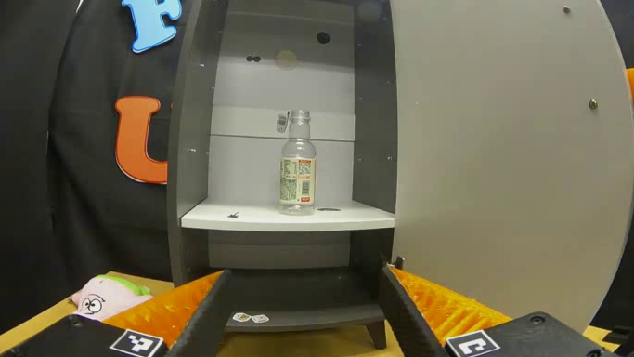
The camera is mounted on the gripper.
1. nearer the camera? the grey cabinet door located at (513, 102) or the surface at (418, 145)
Reply in plain English.
Comparing how far the grey cabinet door located at (513, 102) and the surface at (418, 145) are from the camera, the nearer is the grey cabinet door located at (513, 102).
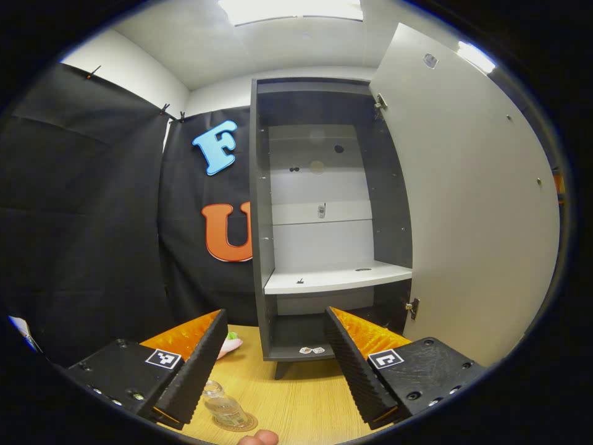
2. nearer the camera? the surface at (212, 139) or the surface at (394, 217)
Reply in plain English.
Comparing how far the surface at (212, 139) and the surface at (394, 217) are from the camera, the nearer is the surface at (394, 217).
